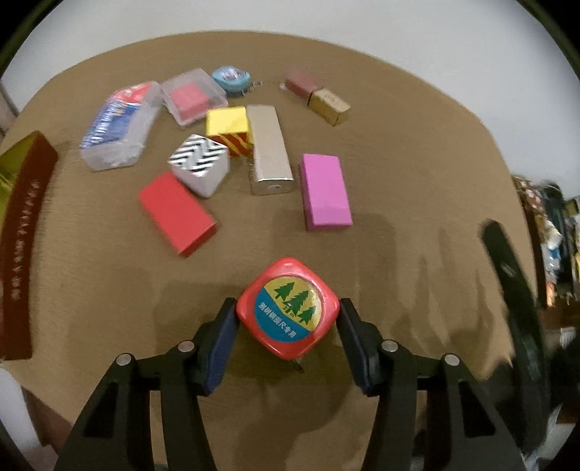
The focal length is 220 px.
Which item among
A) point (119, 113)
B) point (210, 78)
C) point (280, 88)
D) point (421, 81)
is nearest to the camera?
point (119, 113)

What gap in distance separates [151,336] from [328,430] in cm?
15.8

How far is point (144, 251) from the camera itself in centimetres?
15.3

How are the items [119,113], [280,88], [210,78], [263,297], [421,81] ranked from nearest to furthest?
[263,297], [119,113], [210,78], [280,88], [421,81]

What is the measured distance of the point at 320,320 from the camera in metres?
0.10

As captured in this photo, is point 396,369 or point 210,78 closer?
point 396,369

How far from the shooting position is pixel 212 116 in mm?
160

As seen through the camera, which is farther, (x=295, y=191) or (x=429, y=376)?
(x=295, y=191)

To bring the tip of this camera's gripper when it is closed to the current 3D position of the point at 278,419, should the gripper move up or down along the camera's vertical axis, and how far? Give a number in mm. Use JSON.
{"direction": "down", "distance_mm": 96}

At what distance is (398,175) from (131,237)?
0.915ft

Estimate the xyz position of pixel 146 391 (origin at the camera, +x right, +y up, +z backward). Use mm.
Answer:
(-56, -59, -62)

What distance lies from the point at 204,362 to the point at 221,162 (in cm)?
13.7

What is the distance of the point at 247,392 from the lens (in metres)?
0.13

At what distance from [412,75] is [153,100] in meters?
0.52

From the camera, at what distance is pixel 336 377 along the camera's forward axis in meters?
0.15

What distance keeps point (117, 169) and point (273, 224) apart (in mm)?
167

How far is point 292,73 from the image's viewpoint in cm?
25.0

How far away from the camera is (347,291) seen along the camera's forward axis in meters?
0.17

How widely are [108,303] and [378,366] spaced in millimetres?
190

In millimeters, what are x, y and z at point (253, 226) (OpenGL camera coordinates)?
(-27, 13, -176)

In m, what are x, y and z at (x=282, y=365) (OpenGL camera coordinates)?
(-0.004, -0.086, -0.143)

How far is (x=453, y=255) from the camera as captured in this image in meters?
0.22

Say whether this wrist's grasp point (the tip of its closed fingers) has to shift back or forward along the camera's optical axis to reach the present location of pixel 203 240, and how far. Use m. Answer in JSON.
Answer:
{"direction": "forward", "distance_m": 0.026}

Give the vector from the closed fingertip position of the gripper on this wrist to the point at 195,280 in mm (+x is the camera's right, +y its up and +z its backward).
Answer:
(-68, 8, -25)

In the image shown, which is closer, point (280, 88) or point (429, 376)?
point (429, 376)

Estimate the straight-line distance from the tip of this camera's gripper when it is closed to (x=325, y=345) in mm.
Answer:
53

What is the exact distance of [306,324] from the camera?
0.337 feet
